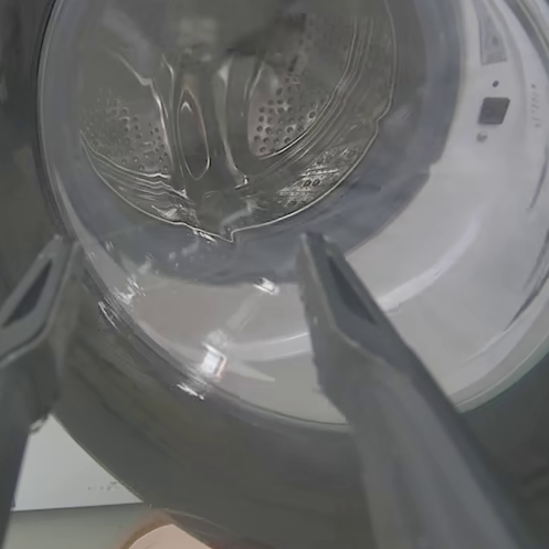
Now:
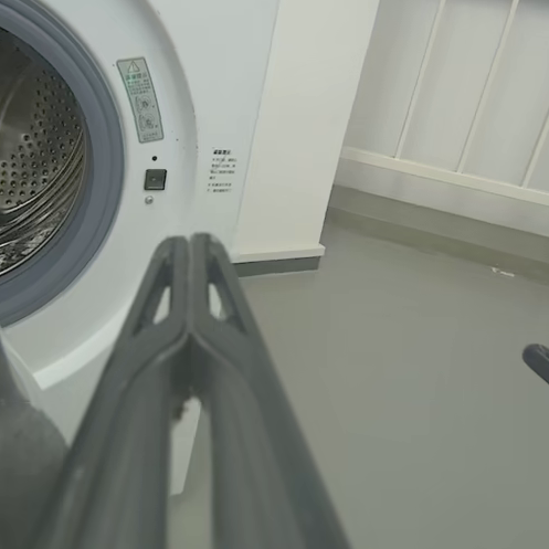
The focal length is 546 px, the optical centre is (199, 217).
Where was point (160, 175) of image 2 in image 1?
[501, 105]
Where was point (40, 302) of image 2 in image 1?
[344, 249]
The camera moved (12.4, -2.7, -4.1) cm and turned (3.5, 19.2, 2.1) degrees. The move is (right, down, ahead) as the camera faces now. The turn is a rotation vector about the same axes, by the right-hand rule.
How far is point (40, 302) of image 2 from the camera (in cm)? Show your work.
Same point in image 1: (344, 249)
Lens distortion: small
Corrected for the turn = (344, 249) rotated by (-3.5, -19.2, -2.1) degrees = (160, 280)
Parallax in x = 160 - 40 = 120 px
Pixels from centre = 160 - 199 = -39 px
Depth = (focal length * move right - pixels from centre * move ahead) / parallax = (546 * 12.4 - (-39) * (-4.1)) / 120 = (6770.4 - 159.9) / 120 = 6610.5 / 120 = 55.1 cm
